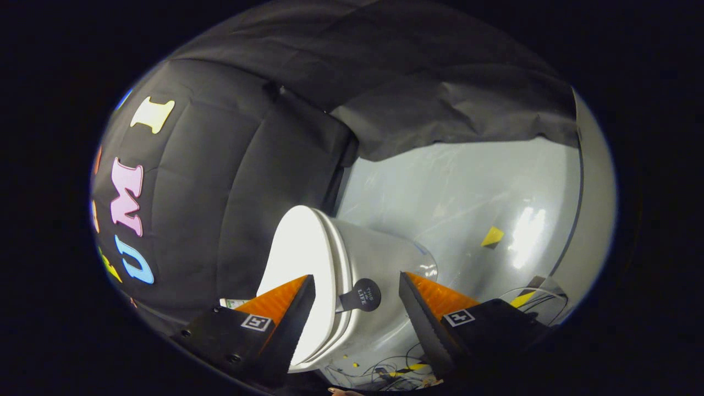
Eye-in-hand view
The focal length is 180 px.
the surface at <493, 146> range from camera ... 341mm
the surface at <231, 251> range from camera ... 616mm
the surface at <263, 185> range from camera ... 629mm
